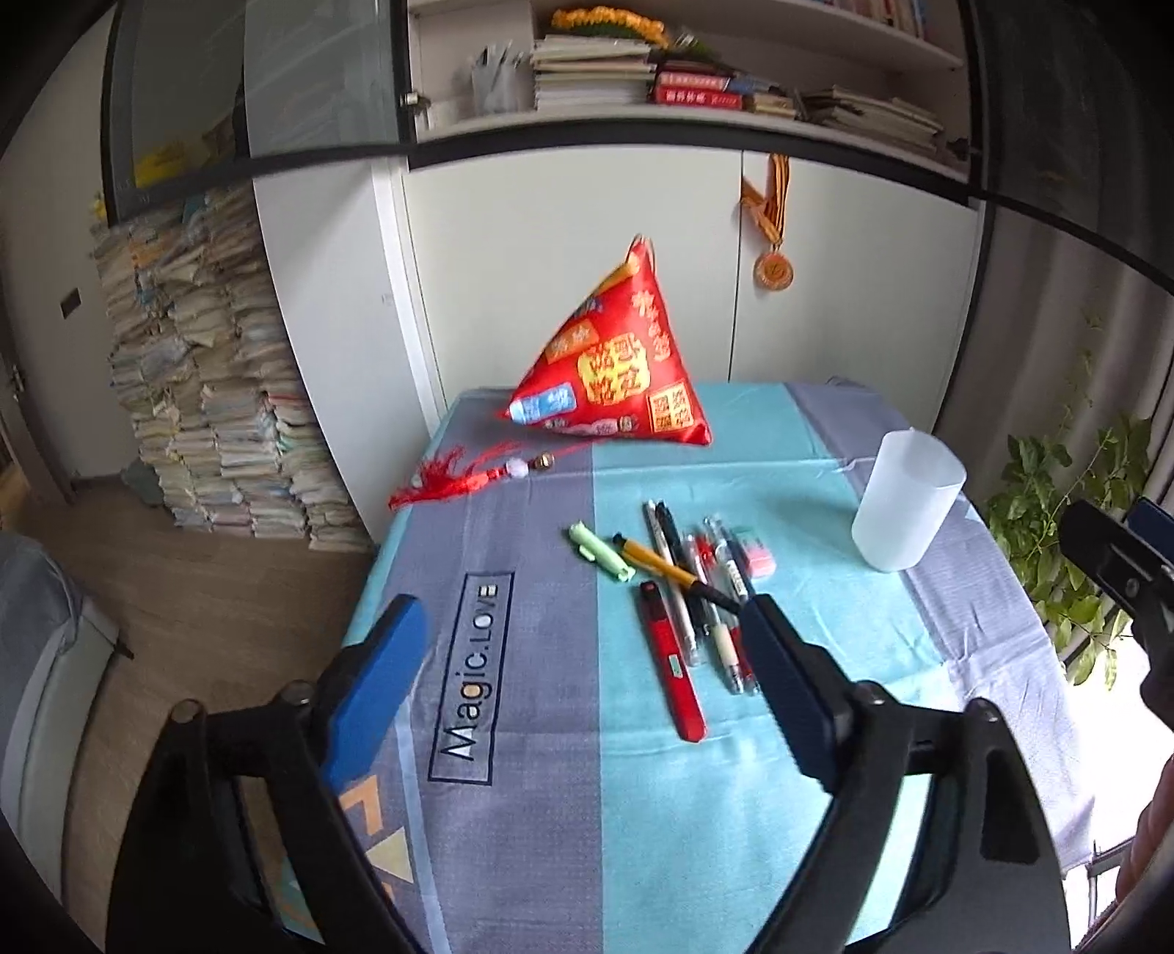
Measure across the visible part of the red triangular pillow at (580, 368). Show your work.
True size: about 15.4 cm
Opposite edges: (516, 389), (674, 339)
Apparent size = sqrt((674 - 516)^2 + (389 - 339)^2) = 166 px
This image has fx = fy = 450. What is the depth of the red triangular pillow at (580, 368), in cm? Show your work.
Depth = focal length * true size / apparent size = 450 * 15.4 / 166 = 41.7 cm
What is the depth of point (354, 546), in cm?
106.3
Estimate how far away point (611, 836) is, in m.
0.18
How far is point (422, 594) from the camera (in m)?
0.32
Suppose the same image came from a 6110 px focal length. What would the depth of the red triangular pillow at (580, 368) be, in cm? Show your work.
Depth = focal length * true size / apparent size = 6110 * 15.4 / 166 = 566.8 cm
